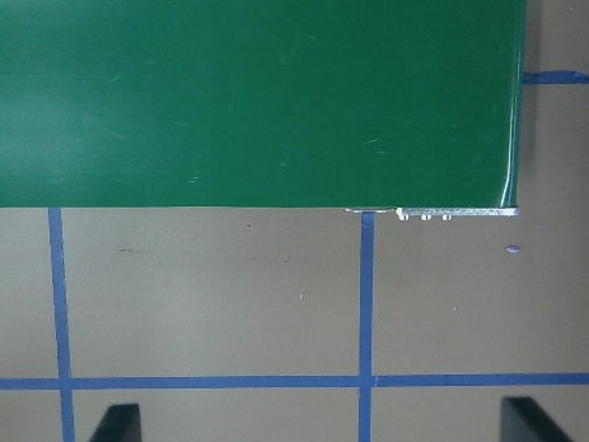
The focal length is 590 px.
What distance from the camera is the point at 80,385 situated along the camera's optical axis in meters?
0.485

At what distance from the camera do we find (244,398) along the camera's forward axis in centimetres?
49.0

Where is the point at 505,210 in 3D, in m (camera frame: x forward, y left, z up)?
(0.391, -0.139, 0.007)

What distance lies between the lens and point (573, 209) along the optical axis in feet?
1.519

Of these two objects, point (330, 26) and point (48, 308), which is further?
point (48, 308)

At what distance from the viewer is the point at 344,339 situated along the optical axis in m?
0.481

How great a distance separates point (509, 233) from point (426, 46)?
0.175 metres

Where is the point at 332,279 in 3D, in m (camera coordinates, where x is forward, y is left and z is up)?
(0.471, -0.030, -0.046)

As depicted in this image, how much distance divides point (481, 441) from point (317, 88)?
1.074 feet

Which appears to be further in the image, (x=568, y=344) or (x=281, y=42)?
(x=568, y=344)

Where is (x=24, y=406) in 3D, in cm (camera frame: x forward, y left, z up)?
(48.8, 22.4, -15.4)

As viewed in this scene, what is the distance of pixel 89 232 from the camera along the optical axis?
0.459 metres

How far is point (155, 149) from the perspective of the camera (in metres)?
0.380

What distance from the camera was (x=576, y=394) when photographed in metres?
0.495

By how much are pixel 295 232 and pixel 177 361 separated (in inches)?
5.67

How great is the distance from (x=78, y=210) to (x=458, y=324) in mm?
315

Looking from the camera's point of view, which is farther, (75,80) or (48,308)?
(48,308)

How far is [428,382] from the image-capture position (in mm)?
490

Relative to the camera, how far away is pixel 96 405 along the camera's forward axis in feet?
1.605

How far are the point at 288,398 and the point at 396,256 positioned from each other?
0.147m

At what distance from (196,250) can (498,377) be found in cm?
26.5
